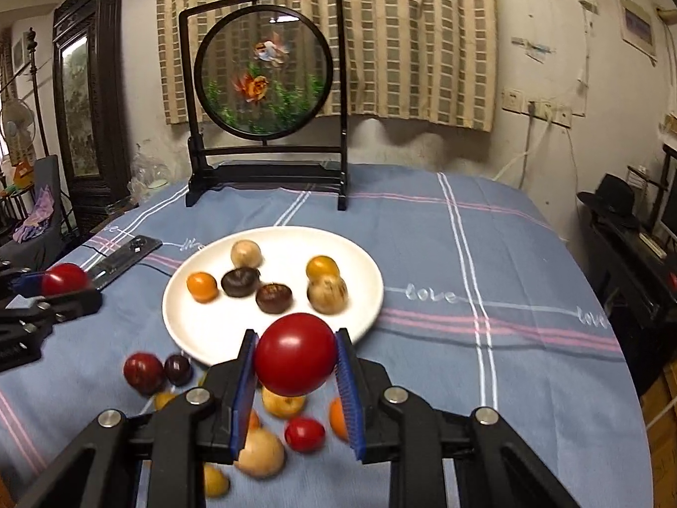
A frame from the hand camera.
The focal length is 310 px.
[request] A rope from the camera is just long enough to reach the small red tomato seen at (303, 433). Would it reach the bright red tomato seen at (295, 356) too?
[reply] Yes.
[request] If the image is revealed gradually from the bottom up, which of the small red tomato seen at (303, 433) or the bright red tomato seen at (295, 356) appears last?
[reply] The bright red tomato.
